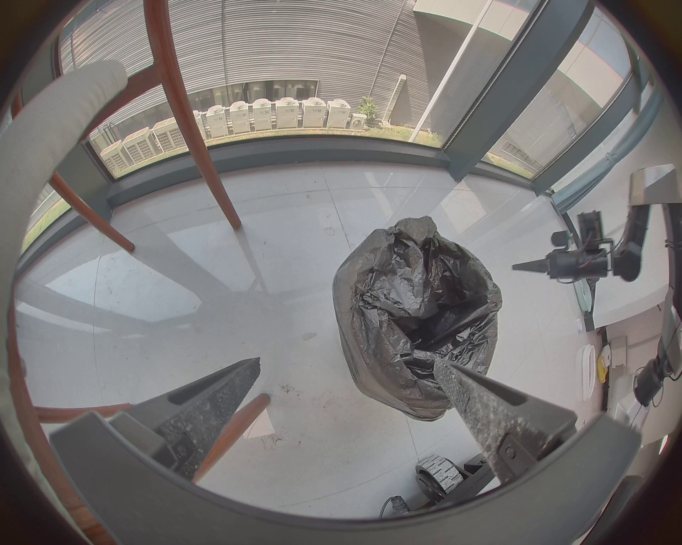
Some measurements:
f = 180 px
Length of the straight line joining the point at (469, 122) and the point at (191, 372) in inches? 50.0
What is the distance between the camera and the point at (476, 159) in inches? 25.0
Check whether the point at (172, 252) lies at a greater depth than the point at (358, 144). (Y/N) N
